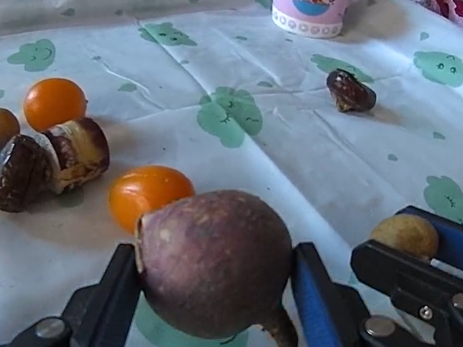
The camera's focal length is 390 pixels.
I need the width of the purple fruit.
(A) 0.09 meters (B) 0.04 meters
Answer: (B) 0.04 meters
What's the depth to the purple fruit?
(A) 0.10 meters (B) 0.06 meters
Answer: (A) 0.10 meters
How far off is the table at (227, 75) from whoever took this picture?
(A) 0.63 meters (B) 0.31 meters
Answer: (B) 0.31 meters
